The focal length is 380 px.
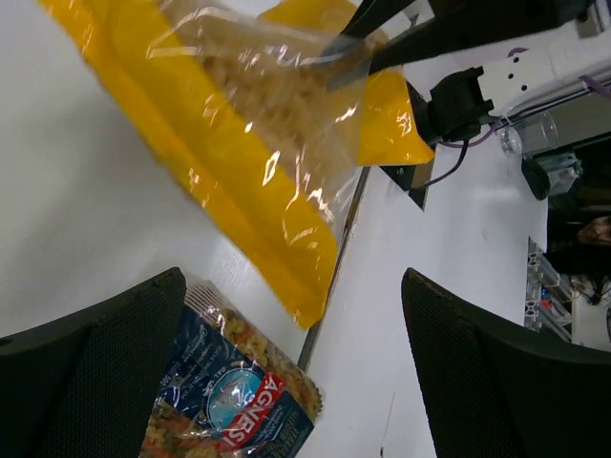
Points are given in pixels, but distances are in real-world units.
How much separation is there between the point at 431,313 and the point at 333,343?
0.355 meters

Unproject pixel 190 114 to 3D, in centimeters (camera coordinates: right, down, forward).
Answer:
(-4.6, -4.7, 14.9)

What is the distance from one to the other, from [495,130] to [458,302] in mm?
892

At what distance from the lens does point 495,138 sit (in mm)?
855

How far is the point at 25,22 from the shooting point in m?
0.310

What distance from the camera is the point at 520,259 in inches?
32.24

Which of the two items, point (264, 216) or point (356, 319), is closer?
point (264, 216)

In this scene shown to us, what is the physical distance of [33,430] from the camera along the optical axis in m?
0.068

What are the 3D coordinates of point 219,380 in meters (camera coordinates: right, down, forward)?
(-0.068, 0.116, 0.292)

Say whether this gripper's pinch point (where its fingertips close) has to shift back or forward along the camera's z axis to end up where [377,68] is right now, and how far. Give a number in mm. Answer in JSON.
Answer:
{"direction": "forward", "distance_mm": 49}

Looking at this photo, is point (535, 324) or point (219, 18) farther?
point (535, 324)

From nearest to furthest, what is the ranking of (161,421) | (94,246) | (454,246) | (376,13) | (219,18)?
(219,18), (376,13), (161,421), (94,246), (454,246)

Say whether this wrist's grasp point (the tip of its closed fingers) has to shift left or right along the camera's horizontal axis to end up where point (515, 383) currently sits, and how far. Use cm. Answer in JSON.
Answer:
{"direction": "right", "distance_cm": 4.3}

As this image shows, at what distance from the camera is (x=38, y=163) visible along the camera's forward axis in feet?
0.976

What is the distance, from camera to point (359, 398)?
45.7 cm

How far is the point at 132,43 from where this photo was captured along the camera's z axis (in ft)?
0.466

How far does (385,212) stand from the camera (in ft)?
1.822

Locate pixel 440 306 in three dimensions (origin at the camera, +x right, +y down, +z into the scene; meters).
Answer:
(0.037, 0.020, 0.103)

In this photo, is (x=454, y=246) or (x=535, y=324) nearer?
(x=454, y=246)

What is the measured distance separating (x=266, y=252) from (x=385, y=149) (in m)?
0.112

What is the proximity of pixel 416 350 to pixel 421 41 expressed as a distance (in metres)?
0.144

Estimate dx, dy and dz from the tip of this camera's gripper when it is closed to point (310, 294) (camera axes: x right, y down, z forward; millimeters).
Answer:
(8, 12, 23)

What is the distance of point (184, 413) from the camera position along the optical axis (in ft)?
0.912

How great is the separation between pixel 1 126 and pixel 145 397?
11.30 inches

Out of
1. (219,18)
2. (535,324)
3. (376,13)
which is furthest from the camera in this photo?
(535,324)

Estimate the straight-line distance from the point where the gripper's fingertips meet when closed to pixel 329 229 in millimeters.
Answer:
30

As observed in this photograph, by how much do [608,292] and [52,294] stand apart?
3.740 ft
